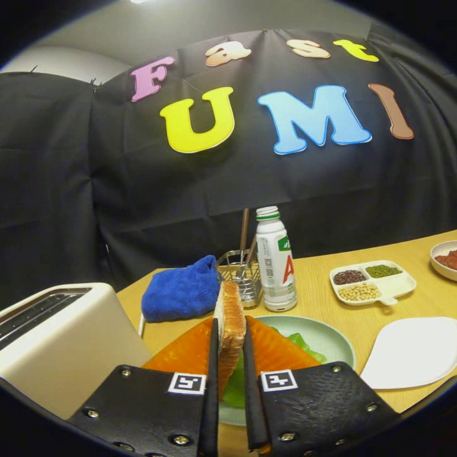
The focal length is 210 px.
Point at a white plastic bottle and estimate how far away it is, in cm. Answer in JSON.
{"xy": [276, 259], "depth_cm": 32.5}
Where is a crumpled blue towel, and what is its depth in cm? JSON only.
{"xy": [183, 290], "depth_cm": 38.7}
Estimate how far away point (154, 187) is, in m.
0.770
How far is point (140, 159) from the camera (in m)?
0.762
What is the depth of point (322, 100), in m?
0.520
